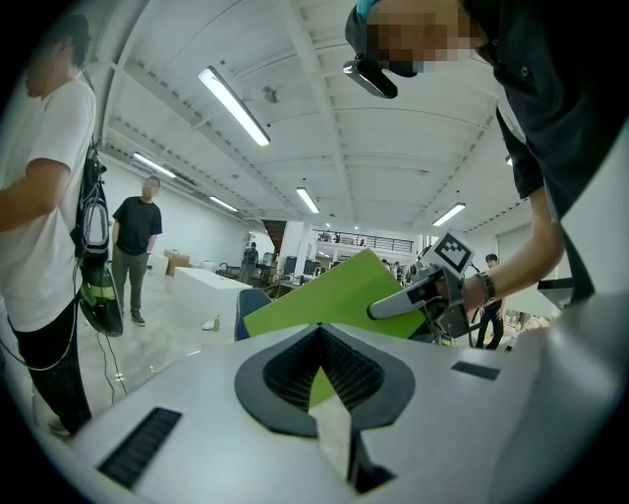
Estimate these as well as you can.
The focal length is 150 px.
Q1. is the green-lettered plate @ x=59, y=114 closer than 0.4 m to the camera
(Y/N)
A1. Not visible

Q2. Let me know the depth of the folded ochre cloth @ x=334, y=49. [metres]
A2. Not in view

